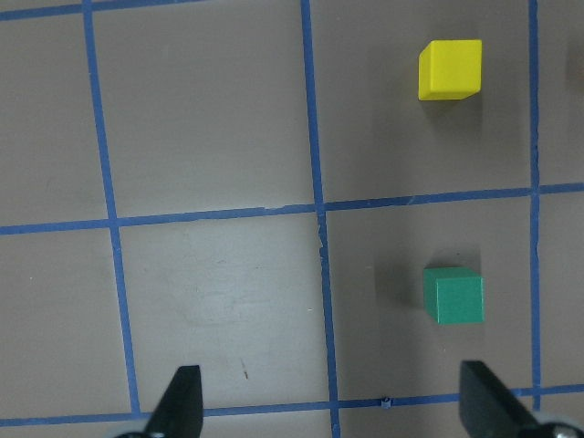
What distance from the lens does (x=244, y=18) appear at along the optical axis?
46.1 cm

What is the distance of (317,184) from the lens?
1.576ft

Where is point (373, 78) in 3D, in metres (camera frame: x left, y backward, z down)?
(-0.086, -0.466, -0.155)

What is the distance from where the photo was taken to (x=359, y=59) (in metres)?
0.464

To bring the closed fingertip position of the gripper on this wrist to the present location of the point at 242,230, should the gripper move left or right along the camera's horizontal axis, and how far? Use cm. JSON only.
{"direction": "left", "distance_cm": 7.4}

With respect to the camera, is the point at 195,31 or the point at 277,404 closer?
the point at 195,31

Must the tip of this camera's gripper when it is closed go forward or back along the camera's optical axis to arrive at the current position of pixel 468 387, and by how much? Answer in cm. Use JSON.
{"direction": "back", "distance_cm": 2.2}

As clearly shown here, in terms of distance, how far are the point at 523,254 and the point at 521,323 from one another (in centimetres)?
8.3

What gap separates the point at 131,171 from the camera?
483 mm

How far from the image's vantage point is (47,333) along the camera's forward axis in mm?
508

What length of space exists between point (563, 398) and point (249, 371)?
378 mm

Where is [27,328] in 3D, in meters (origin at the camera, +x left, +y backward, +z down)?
(0.324, -0.507, 0.134)

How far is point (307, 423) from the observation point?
51.4cm

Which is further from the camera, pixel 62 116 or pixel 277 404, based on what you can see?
pixel 277 404

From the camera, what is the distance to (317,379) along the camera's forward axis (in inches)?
19.94

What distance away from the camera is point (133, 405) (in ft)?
1.692

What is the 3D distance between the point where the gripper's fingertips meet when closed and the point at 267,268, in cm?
33.5

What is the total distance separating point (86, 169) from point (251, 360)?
0.969ft

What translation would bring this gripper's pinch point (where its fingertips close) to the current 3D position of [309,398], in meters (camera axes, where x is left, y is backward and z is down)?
(-0.005, -0.349, 0.159)

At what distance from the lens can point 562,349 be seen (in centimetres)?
49.6

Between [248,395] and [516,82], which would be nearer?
[516,82]

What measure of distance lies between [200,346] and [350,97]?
0.339 m

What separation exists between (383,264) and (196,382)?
375 millimetres

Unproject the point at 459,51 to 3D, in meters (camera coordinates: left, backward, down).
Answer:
(-0.160, -0.413, -0.164)

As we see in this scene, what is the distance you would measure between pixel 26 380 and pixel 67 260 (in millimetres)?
164
